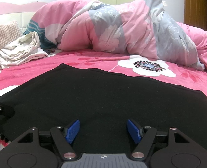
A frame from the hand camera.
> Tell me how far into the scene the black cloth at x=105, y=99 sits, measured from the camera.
about 20.7 cm
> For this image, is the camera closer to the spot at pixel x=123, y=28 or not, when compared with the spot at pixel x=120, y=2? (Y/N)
Y
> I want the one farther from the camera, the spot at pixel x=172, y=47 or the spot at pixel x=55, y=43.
the spot at pixel x=55, y=43
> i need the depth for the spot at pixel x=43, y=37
about 56.6 cm
